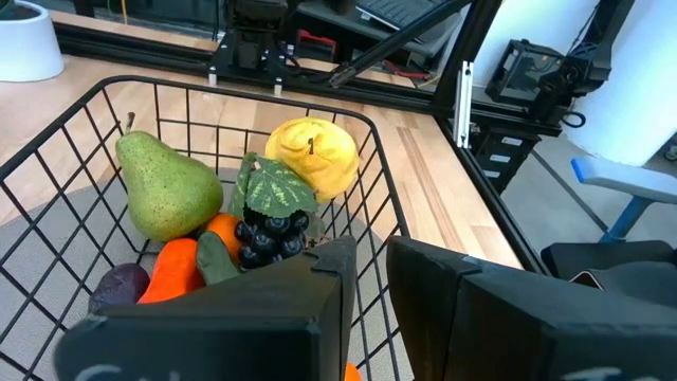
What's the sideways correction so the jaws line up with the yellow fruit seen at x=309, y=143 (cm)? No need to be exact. Estimate: 4 centimeters to the left.
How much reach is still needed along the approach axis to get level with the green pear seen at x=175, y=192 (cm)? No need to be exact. 14 centimeters more.
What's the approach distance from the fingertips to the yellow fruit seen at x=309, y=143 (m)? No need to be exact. It's 0.16 meters.
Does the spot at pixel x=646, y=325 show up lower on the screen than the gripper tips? Yes.
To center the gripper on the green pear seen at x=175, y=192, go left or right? That's left.
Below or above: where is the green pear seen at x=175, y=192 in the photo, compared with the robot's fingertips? In the photo, the green pear seen at x=175, y=192 is above the robot's fingertips.
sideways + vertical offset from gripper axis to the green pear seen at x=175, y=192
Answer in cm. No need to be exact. Move the gripper 13 centimeters to the left and 3 centimeters down.
